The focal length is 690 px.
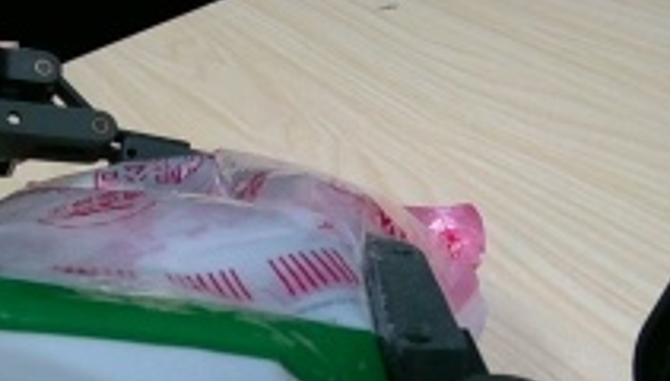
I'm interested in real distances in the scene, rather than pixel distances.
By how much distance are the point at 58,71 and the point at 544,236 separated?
210 mm

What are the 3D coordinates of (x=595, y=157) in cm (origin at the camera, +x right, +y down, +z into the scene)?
(12.6, -1.5, 34.5)

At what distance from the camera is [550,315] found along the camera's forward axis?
271 mm

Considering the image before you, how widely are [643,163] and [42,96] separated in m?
0.27

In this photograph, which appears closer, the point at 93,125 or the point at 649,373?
the point at 649,373

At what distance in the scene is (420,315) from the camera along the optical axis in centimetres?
8.6

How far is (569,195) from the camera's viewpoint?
325 millimetres

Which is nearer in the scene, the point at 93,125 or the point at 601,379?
the point at 93,125

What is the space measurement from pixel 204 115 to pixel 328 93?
0.07 m

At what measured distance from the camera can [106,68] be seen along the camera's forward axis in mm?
465

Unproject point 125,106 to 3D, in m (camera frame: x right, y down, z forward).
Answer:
(-0.131, -0.052, 0.426)

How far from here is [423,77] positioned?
41.6 centimetres

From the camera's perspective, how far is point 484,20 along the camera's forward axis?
46.4 cm

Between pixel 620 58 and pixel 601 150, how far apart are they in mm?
93

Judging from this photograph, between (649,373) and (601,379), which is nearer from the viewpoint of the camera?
(649,373)

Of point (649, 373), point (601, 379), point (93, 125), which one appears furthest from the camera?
point (601, 379)

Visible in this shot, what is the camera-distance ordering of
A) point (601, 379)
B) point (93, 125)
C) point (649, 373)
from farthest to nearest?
point (601, 379) → point (93, 125) → point (649, 373)

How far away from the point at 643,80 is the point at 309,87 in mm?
185

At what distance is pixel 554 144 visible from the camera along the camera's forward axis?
0.36 meters

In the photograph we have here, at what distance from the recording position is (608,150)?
1.140 ft

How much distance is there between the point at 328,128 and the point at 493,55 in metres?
0.12

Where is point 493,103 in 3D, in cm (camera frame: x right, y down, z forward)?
(8.6, -4.7, 38.9)

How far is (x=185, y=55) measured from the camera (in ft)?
1.54
